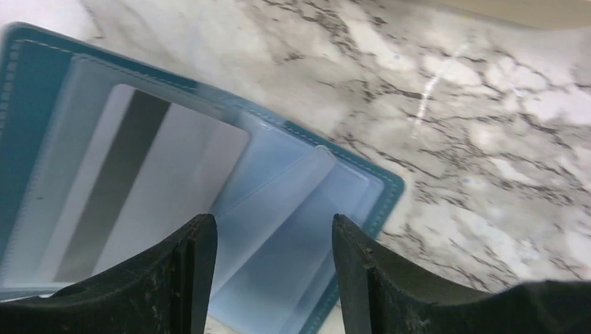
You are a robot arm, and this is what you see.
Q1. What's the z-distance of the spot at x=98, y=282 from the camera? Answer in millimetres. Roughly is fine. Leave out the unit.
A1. 78

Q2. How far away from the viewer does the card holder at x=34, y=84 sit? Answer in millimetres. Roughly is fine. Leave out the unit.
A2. 96

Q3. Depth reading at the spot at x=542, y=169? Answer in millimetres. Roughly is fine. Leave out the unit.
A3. 148

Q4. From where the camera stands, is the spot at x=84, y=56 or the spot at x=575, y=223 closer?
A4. spot at x=84, y=56

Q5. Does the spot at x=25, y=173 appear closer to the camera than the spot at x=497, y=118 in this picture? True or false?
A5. True.

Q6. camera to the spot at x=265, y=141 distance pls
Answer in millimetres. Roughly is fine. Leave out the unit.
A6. 149

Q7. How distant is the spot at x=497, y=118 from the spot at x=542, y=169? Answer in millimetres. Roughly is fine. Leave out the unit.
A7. 29

